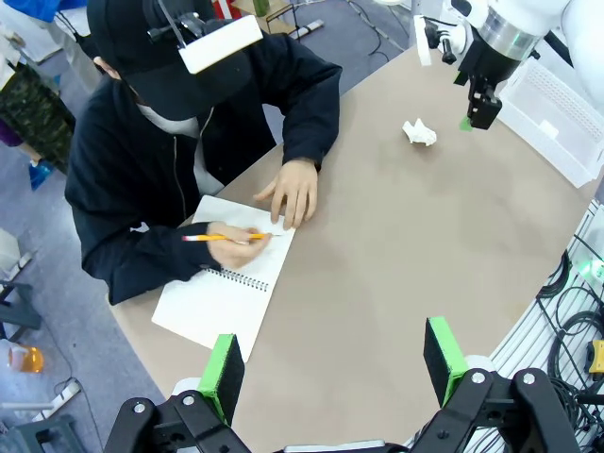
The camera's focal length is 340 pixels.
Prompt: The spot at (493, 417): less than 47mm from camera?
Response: No.

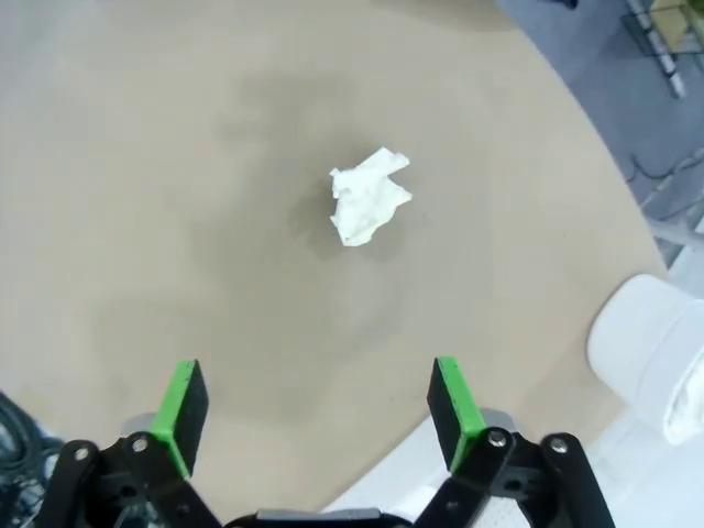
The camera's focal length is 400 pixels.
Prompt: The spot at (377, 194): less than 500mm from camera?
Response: Yes.

